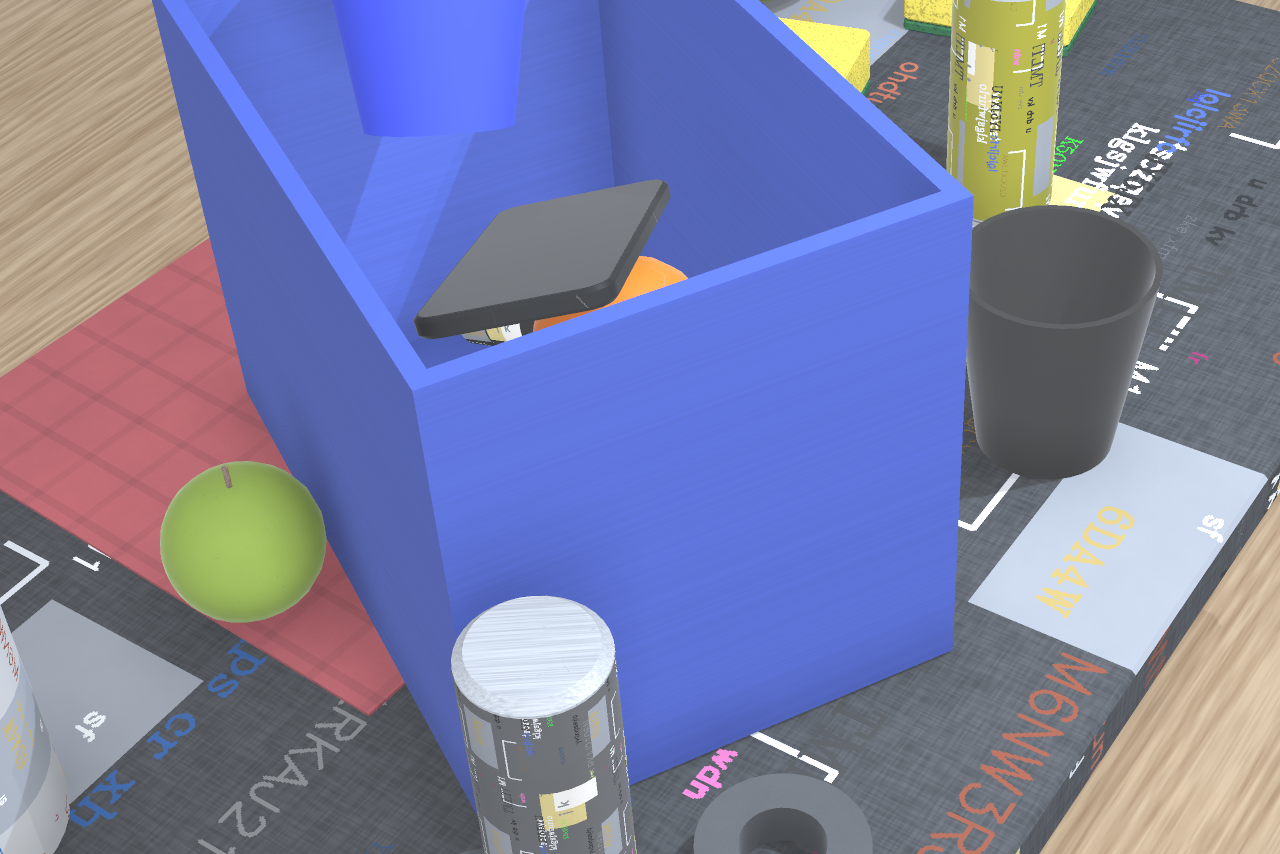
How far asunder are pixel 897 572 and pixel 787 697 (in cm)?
6.5

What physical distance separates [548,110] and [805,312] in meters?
0.307

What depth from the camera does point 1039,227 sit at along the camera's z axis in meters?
0.915

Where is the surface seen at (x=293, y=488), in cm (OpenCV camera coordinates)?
(-14.1, 2.5, 86.4)

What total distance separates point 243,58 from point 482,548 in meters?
0.294

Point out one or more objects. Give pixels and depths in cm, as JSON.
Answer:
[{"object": "phone", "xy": [546, 260], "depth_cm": 78.1}]

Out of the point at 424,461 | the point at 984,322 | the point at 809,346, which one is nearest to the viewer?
the point at 424,461

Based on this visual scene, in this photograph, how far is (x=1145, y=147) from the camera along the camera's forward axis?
110.5 cm

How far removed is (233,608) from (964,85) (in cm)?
42.9

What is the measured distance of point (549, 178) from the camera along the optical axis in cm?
99.3

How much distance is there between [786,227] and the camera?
32.94 inches

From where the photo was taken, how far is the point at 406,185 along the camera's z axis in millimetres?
959

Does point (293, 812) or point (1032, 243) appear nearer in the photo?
point (293, 812)

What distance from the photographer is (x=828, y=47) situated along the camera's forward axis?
1127 mm

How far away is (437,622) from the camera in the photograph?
2.421 feet

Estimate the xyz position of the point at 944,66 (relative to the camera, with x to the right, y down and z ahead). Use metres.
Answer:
(0.169, -0.200, 1.177)

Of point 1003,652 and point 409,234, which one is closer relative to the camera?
point 1003,652

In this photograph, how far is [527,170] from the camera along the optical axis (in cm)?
98.5
